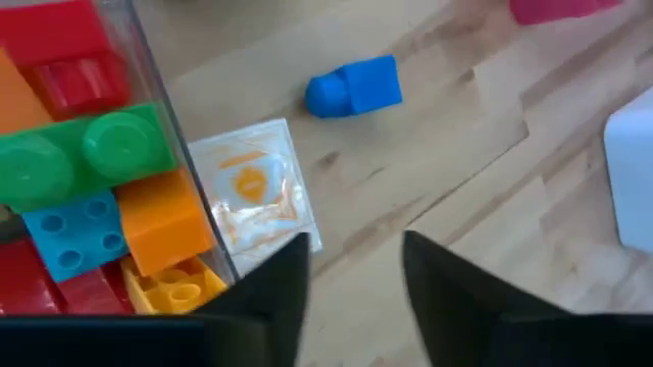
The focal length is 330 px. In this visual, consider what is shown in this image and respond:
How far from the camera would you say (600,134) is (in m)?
0.364

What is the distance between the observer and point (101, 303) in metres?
0.150

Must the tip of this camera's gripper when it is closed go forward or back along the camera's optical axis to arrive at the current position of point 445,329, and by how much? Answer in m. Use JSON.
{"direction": "back", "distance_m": 0.034}

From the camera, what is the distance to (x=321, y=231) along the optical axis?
0.806ft

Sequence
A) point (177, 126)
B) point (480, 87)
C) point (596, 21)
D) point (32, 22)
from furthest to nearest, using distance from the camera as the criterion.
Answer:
point (596, 21) → point (480, 87) → point (177, 126) → point (32, 22)

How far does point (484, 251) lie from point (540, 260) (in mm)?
87

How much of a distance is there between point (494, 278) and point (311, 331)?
210mm

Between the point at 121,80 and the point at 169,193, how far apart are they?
2.08 inches

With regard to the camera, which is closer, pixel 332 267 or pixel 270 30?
pixel 270 30

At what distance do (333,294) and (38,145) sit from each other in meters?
0.201

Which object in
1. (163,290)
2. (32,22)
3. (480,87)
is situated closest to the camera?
(32,22)

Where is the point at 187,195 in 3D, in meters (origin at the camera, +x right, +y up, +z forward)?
(-0.066, -0.004, 0.153)

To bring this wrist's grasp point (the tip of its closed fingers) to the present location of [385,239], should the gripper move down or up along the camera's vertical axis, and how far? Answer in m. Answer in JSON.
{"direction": "down", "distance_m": 0.024}

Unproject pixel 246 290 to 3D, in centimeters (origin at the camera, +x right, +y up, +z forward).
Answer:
(-1.7, -2.1, 6.7)

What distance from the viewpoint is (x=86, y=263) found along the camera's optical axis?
14.2 centimetres

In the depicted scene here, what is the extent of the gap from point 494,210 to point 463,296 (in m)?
0.279

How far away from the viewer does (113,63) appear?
0.138m

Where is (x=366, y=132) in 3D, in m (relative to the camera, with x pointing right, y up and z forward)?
(0.028, 0.041, 0.249)

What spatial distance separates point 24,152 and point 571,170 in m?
0.439

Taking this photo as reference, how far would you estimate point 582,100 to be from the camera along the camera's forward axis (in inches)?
13.56

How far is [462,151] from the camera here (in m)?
0.289

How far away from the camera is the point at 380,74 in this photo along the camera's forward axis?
8.34 inches

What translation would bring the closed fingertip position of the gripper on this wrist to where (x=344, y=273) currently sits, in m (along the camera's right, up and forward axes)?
(0.002, -0.049, 0.148)

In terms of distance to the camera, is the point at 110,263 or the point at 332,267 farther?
the point at 332,267

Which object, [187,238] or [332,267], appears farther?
[332,267]

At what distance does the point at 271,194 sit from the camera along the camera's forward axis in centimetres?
20.8

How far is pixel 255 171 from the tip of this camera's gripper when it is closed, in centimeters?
11.1
